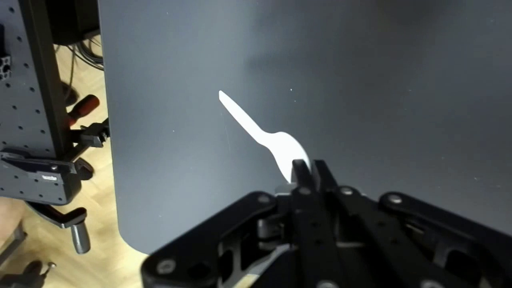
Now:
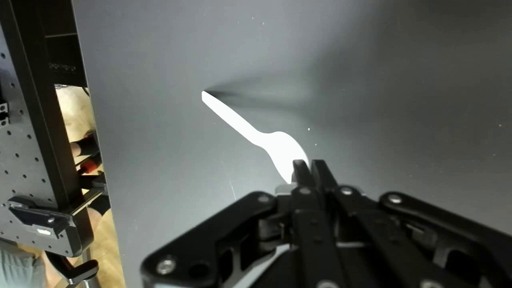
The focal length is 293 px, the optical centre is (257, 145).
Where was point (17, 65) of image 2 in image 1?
[26, 21]
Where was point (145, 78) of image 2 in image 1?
[161, 42]
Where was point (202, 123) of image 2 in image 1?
[207, 82]
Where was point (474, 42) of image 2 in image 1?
[400, 34]
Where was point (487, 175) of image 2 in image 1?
[401, 121]
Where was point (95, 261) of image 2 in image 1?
[83, 209]
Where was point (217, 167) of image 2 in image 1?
[216, 117]
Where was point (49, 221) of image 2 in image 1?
[53, 168]
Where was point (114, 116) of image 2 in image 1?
[126, 73]
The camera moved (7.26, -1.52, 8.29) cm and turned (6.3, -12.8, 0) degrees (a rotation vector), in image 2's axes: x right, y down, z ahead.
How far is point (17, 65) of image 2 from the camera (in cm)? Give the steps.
Match in image 1: (26, 21)
Lens distortion: small
Without the rotation = (26, 21) rotated by (-6.3, 12.8, 0) degrees = (123, 71)
Parallax in x = 123 - 17 = 106 px
Pixels from centre = 123 - 257 = -134 px
Depth = (focal length × move right - pixels from centre × move ahead) / parallax = (293 × 7.26 - (-134) × 8.29) / 106 = (2127.18 - (-1110.86)) / 106 = 3238.04 / 106 = 30.5 cm
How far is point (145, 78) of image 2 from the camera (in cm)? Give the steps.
Match in image 1: (161, 42)
Lens distortion: small
Without the rotation = (161, 42) rotated by (-6.3, 12.8, 0) degrees = (231, 81)
Parallax in x = 231 - 145 = 86 px
Pixels from centre = 231 - 257 = -26 px
Depth = (focal length × move right - pixels from centre × move ahead) / parallax = (293 × 7.26 - (-26) × 8.29) / 86 = (2127.18 - (-215.54)) / 86 = 2342.72 / 86 = 27.2 cm
